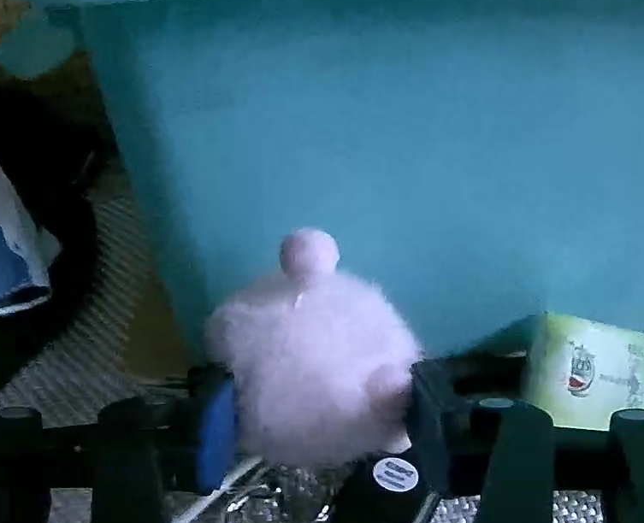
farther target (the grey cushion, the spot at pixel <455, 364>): No grey cushion visible.
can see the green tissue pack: True.
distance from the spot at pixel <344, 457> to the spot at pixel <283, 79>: 8.7 cm.
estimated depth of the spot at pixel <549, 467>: 8.4 cm.
